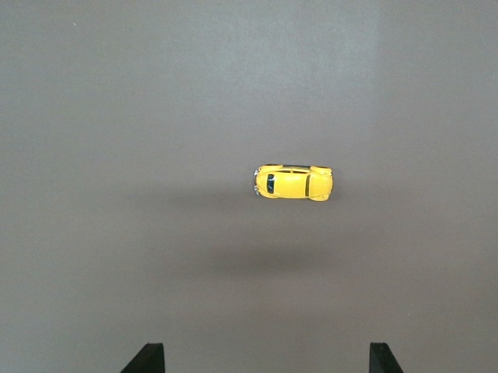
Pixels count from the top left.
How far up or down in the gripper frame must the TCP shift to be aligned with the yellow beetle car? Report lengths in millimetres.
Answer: up by 86
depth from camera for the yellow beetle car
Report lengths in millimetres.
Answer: 463
